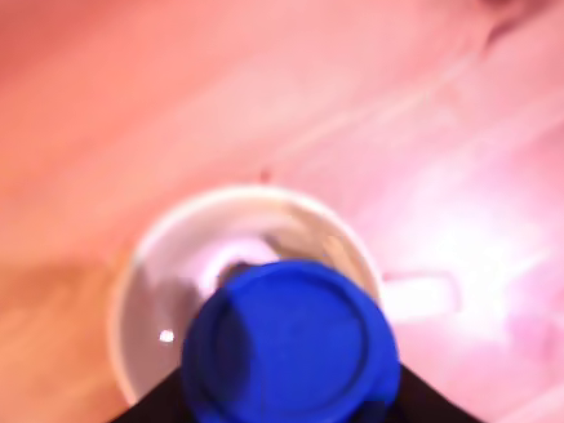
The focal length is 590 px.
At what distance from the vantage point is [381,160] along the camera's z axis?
26.2cm

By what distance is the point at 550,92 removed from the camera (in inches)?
10.43

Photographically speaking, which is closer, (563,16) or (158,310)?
(158,310)

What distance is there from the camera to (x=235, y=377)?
3.19 inches

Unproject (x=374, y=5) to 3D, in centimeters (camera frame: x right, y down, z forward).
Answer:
(4.2, -9.5, 27.3)

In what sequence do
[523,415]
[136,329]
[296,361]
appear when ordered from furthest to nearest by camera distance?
[523,415], [136,329], [296,361]

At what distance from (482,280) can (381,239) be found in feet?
0.148

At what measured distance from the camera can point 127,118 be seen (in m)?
0.267

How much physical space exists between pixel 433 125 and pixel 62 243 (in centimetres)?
17.3

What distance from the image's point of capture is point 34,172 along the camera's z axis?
0.263 metres

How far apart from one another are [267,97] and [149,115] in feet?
0.180

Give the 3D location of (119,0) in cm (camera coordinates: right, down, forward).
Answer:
(-7.7, -10.0, 27.5)

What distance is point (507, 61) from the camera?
26.7 cm

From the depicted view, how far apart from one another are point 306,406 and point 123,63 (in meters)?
0.227

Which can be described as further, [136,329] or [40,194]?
[40,194]

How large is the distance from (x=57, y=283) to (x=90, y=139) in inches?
2.61

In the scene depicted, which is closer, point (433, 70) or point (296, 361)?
point (296, 361)

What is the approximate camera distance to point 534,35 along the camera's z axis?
0.882 feet

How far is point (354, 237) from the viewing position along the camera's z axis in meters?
0.179

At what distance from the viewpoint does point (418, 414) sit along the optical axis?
9.1 cm

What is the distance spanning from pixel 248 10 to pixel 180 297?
13.8 cm

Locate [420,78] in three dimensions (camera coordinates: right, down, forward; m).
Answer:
(0.062, -0.060, 0.267)

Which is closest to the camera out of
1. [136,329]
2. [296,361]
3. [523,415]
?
[296,361]
